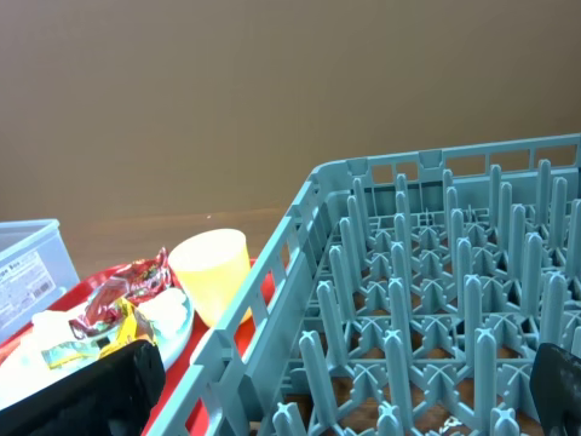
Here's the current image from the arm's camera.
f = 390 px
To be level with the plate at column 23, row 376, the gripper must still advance 20 centimeters.
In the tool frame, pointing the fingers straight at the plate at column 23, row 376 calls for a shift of 30 centimeters left and 22 centimeters down.
